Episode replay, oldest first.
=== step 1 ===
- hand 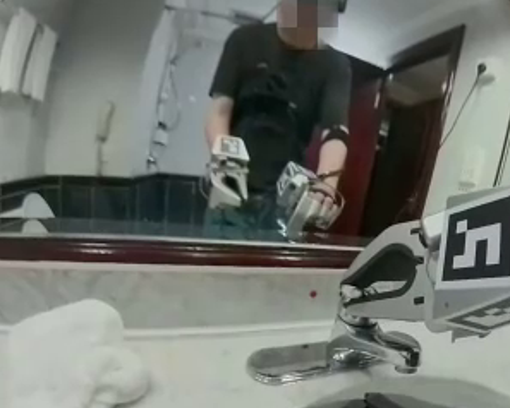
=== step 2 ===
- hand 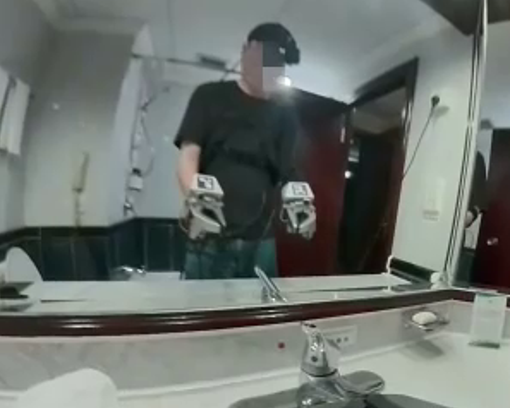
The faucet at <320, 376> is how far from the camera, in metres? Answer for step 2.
0.300
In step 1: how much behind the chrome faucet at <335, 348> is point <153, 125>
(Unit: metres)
1.842
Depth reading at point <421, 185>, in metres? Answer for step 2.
1.011
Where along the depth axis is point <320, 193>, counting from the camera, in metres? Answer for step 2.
1.862
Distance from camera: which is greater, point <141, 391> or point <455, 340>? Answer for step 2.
point <455, 340>
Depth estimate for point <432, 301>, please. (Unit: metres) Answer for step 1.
0.152
